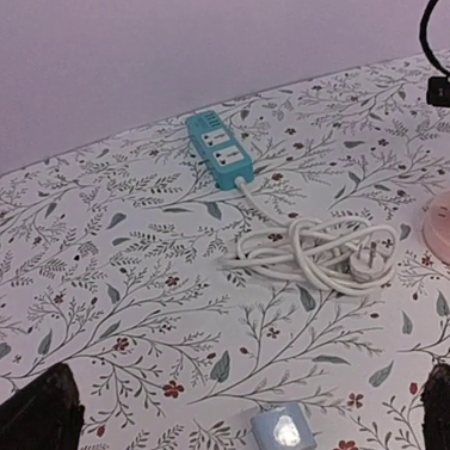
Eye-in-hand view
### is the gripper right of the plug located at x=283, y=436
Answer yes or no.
no

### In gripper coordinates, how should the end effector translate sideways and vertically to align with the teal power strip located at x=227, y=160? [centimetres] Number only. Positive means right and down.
-3.1, 10.8

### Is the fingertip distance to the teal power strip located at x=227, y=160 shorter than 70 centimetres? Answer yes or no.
yes

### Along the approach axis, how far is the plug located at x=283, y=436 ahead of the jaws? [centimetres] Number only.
10.6

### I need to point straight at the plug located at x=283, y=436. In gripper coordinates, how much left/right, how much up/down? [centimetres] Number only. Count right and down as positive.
2.6, 20.6

